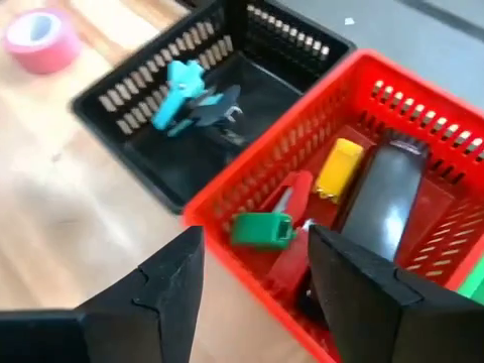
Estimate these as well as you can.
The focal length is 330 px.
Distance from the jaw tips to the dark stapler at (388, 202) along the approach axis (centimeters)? 5.1
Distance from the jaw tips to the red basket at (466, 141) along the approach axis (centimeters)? 8.3
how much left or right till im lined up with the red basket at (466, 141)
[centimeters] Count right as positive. +12.2
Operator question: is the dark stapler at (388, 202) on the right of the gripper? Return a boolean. True
